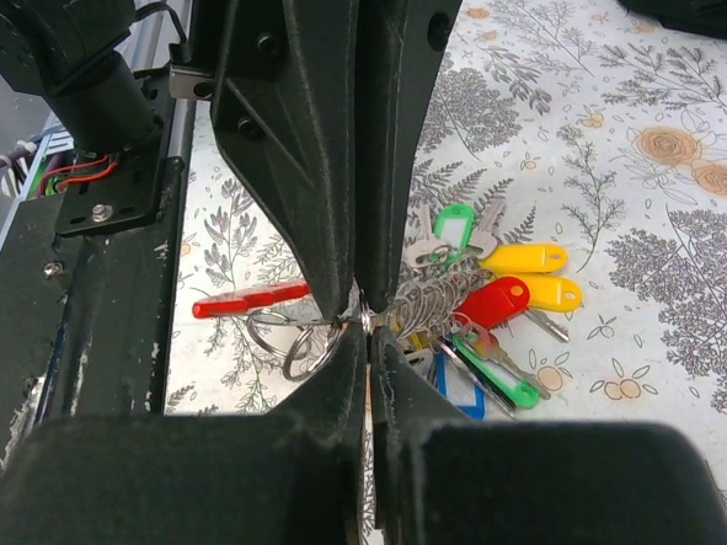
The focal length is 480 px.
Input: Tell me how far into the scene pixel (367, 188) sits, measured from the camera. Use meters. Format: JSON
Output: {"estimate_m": 0.137}
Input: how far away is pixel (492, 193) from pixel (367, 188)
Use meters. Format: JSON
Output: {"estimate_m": 0.195}
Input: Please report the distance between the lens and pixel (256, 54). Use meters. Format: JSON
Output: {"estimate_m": 0.144}
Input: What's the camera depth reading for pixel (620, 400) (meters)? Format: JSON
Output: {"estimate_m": 0.222}
